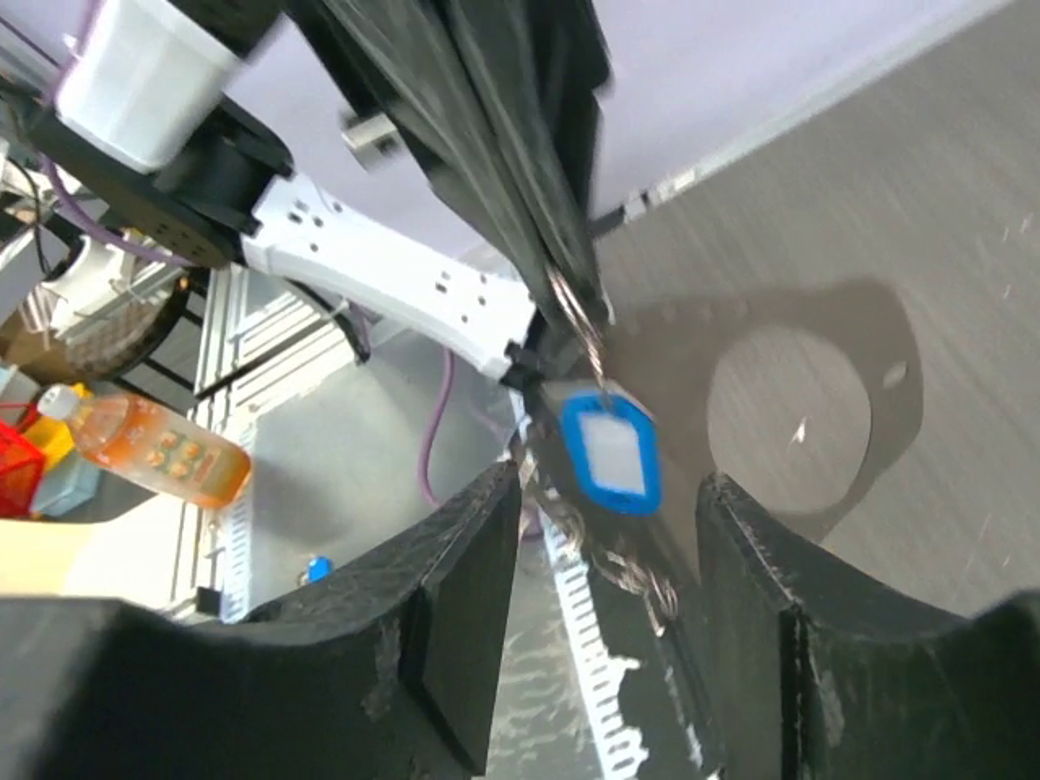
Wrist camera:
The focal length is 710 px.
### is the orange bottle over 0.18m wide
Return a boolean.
False

